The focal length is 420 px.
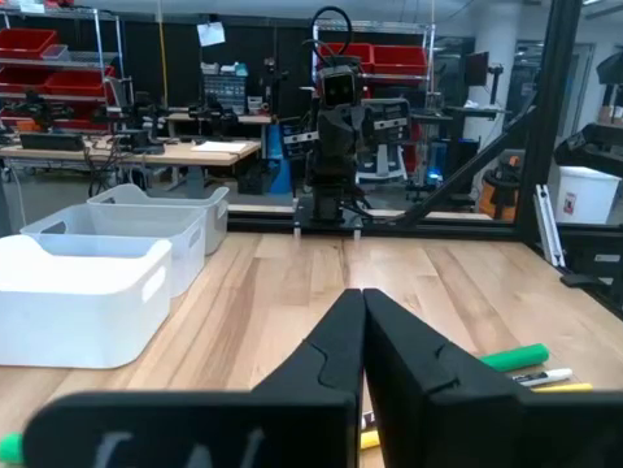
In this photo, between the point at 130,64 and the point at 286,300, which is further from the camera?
the point at 130,64

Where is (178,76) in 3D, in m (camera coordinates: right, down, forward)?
(-1.416, -1.682, 4.533)

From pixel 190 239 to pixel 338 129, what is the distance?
0.798 feet

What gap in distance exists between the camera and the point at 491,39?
4224mm

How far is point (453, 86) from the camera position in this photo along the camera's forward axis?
13.016 feet

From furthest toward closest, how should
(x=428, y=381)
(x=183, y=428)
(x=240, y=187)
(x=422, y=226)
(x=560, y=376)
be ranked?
(x=240, y=187) → (x=422, y=226) → (x=560, y=376) → (x=428, y=381) → (x=183, y=428)

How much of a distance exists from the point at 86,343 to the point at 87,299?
0.046 meters

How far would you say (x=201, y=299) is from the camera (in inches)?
20.31

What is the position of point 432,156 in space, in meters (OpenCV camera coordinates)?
(1.168, -0.741, 4.003)

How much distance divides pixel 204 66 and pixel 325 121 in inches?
166.02

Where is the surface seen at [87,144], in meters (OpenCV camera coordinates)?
(-1.056, -0.420, 2.015)

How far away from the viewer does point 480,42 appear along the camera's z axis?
4235 mm

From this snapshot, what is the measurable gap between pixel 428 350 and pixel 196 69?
16.247 feet

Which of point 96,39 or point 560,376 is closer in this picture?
point 560,376

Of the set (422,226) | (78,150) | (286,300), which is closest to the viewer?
(286,300)

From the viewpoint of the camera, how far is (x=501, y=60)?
13.971 ft

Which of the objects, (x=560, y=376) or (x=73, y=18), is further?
(x=73, y=18)

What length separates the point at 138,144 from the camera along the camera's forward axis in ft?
6.666

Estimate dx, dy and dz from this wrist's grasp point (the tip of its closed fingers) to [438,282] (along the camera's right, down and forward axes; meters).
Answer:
(0.164, 0.048, 0.474)

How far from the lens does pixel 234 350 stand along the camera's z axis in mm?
420

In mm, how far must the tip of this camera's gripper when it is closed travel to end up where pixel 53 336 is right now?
361

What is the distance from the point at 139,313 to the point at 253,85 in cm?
437.4

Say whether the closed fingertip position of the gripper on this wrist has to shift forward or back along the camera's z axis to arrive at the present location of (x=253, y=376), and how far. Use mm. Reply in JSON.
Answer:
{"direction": "forward", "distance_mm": 274}

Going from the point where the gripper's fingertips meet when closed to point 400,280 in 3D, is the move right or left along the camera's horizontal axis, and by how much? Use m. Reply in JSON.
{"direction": "right", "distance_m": 0.111}

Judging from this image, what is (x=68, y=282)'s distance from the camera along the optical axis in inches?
19.46

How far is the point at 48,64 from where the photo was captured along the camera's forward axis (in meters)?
4.195

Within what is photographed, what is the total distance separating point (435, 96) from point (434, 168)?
65.6 centimetres
